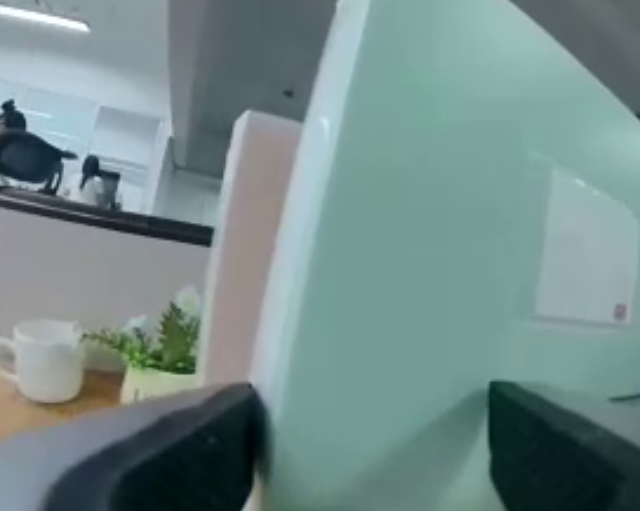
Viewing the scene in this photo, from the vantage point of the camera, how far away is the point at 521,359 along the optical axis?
100 mm

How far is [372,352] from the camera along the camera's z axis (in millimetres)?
89

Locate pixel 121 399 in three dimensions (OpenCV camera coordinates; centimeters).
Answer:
(-27.0, 19.5, 44.7)

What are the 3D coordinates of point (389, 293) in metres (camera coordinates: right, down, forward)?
(0.018, 0.010, 0.090)

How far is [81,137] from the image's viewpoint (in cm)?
430.0

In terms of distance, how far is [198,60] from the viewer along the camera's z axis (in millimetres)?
2447

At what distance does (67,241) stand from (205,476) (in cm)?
59.2

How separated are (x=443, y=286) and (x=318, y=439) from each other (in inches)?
2.05

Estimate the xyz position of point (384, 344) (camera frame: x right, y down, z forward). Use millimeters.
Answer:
(16, 23, 90)

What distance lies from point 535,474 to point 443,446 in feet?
0.111

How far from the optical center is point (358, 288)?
87 mm

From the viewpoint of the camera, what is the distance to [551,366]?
104mm

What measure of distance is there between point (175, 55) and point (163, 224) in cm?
237.4

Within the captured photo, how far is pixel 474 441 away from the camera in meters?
0.096

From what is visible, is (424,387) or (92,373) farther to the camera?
(92,373)

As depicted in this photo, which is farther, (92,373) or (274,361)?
(92,373)

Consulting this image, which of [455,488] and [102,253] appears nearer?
[455,488]

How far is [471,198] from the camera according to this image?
0.302 ft

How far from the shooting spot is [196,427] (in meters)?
0.068

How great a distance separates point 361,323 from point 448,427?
0.044 m

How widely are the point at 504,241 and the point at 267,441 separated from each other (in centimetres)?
8.5
